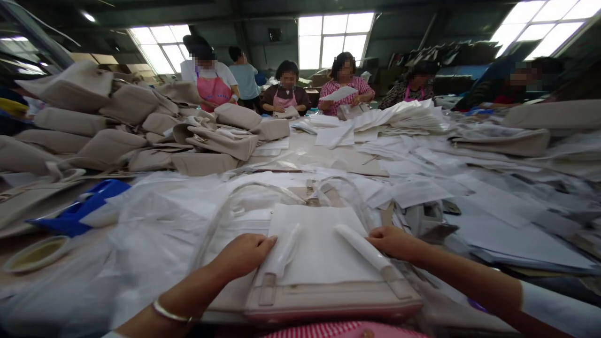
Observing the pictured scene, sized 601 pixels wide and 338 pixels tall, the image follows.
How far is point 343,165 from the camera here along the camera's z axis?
0.679 meters

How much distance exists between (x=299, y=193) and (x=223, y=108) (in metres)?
0.857

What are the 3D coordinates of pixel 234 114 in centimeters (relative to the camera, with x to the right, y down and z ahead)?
(-39.9, -45.8, 91.8)

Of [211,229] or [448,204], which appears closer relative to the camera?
[211,229]

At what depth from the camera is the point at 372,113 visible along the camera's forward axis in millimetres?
953

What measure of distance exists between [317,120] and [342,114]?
1.245ft

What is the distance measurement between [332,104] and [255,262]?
5.504 feet

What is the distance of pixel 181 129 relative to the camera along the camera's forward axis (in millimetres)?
594

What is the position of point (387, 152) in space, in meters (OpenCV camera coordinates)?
(0.477, -0.118, 0.773)

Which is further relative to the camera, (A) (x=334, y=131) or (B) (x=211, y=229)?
(A) (x=334, y=131)

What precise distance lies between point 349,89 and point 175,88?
49.12 inches

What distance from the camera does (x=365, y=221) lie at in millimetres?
420

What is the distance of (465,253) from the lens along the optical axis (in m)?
0.342

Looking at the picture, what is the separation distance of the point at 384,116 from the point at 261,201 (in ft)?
3.088

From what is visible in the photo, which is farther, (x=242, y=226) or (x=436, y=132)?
(x=436, y=132)

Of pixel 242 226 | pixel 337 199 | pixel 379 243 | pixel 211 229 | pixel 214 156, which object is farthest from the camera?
pixel 214 156

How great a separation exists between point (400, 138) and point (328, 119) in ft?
1.806

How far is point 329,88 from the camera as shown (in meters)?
1.413

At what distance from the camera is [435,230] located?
349mm

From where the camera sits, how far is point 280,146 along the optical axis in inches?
35.34

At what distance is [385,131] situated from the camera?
0.915m

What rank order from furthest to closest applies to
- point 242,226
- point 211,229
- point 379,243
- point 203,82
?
point 203,82, point 242,226, point 211,229, point 379,243

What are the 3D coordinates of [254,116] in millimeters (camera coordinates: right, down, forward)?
(-289, -467, 972)
